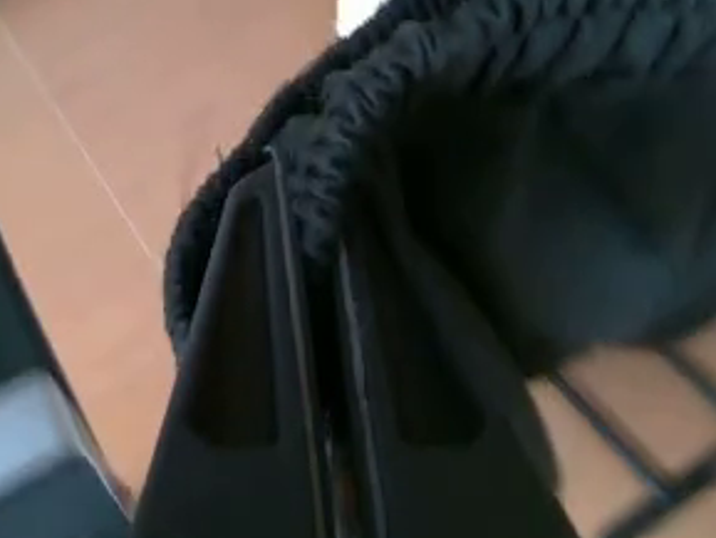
From this vantage point, how far off is the spot at 87,127? Measure in meters. Reply in plain English.
=> 1.65 metres.
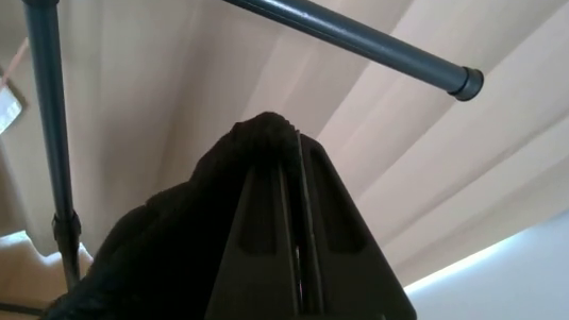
From this vantage point, how far off is the spot at 414,118? Measure in meters. Reply in plain English.
=> 0.62 metres.
